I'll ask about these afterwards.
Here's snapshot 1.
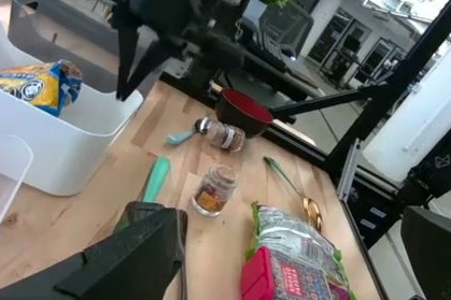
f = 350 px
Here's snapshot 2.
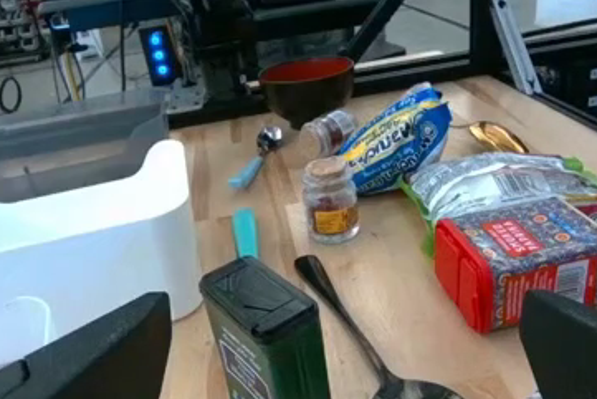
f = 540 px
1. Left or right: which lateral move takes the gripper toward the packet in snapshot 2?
right
